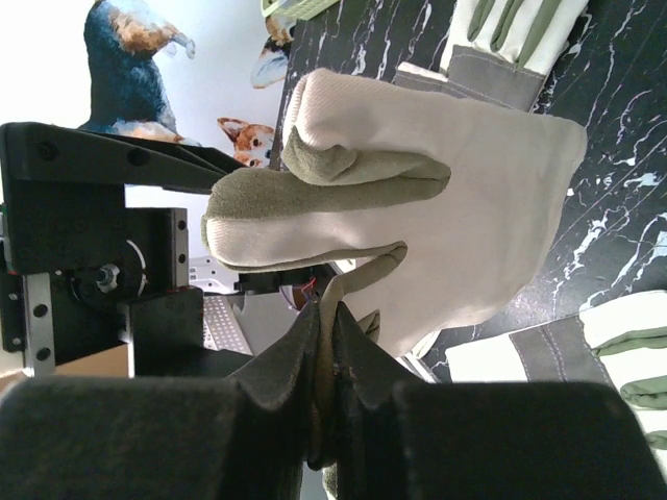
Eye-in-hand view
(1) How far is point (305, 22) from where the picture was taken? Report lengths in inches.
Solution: 27.8 in or so.
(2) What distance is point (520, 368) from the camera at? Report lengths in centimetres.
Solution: Point (520, 368) sits about 38.8 cm away.
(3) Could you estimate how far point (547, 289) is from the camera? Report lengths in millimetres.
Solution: Point (547, 289) sits about 366 mm away.
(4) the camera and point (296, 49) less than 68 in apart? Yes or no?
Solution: Yes
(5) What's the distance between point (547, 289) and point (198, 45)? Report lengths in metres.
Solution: About 0.709 m.
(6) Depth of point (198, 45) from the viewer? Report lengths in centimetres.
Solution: 73.8 cm, roughly.
